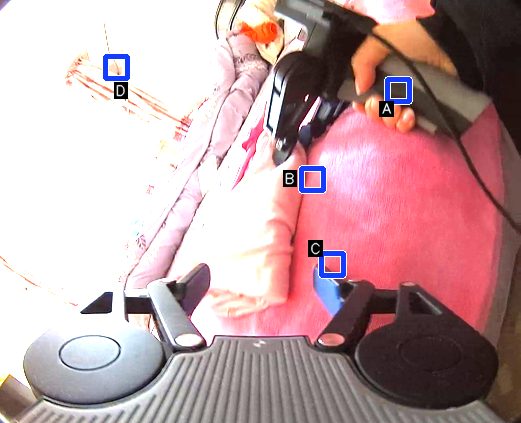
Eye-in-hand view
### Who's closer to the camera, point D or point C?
Point C.

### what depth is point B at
214 millimeters.

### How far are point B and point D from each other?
3030 millimeters.

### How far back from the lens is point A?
144 millimeters.

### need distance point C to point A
137 millimeters.

